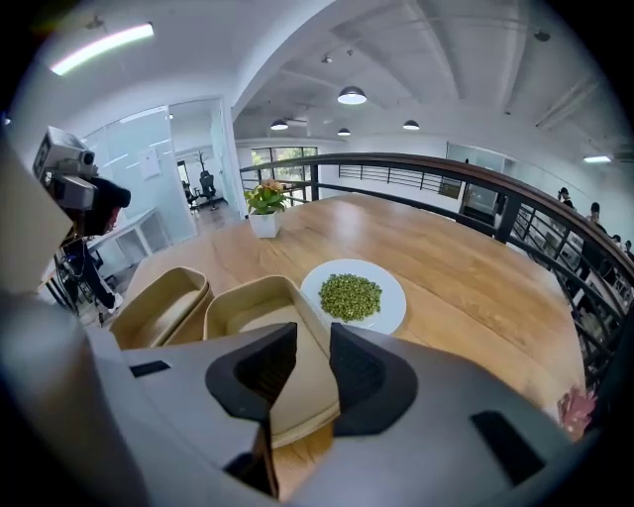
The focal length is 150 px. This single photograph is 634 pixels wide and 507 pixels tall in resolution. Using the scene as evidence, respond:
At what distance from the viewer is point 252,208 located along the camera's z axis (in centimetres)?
34.3

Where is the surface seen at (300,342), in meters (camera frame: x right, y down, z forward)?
(-0.021, 0.109, 0.159)

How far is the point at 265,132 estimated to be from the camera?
401.4 cm

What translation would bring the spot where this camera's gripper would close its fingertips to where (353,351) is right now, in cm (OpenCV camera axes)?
(2.7, 0.5, -3.2)

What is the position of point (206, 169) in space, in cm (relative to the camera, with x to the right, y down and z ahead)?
(-325.7, -232.8, 345.1)

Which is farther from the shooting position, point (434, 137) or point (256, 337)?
point (434, 137)

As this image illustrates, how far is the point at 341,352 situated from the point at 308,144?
21.313 feet

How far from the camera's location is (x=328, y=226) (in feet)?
1.42

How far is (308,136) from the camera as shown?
191.11 inches

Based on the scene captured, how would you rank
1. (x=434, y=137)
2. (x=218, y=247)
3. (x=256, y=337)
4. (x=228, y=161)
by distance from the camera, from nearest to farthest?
(x=256, y=337)
(x=218, y=247)
(x=228, y=161)
(x=434, y=137)

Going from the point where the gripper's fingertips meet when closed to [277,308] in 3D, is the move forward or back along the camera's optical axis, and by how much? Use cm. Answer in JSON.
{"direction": "forward", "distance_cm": 9.2}

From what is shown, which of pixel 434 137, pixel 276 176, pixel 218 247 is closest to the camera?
pixel 218 247

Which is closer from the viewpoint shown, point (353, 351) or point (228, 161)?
point (353, 351)

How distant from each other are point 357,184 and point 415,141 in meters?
2.89

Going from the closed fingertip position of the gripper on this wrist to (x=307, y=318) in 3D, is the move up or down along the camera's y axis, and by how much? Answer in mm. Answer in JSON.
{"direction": "down", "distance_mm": 30}

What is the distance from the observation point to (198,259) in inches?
12.26

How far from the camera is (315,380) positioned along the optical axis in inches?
4.83

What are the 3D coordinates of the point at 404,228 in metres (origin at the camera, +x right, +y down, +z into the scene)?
(0.264, -0.065, 0.416)

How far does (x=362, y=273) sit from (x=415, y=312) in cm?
10.5

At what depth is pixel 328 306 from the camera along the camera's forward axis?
7.84 inches

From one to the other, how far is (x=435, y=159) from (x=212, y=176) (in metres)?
5.02

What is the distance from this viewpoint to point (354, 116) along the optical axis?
446.5cm

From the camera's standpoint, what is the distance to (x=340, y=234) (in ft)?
1.29

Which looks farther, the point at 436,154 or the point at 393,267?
the point at 436,154

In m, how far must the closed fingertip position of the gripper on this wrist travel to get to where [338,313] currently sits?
0.10

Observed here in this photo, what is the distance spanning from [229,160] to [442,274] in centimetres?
319.4

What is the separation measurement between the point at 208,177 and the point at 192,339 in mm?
5021
